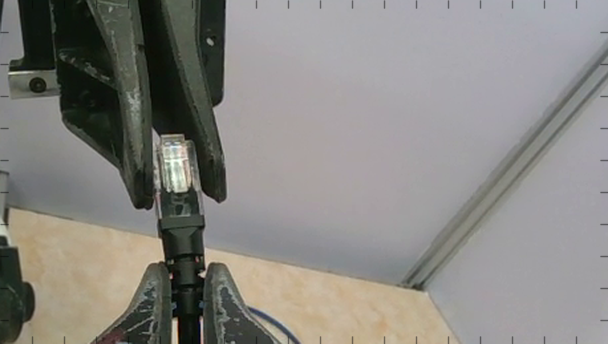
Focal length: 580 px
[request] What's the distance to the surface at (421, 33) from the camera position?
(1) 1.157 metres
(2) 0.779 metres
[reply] 2
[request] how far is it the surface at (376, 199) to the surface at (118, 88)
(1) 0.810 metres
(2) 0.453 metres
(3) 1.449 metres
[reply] 1
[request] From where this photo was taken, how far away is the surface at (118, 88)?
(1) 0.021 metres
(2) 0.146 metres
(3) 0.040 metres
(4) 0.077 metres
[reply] 2
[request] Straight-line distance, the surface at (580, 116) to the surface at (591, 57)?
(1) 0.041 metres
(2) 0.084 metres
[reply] 2
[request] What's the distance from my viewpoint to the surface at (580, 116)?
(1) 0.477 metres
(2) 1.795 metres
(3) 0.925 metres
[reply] 3
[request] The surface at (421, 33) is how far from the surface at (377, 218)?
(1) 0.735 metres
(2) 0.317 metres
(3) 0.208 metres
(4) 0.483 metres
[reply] 2
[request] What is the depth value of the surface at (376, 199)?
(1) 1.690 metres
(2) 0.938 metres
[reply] 2
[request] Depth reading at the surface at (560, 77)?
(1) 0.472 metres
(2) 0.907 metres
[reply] 2
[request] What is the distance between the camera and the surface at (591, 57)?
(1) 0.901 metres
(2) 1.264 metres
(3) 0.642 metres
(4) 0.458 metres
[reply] 1
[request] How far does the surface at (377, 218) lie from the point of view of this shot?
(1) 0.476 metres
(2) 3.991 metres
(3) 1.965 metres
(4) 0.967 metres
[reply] 4
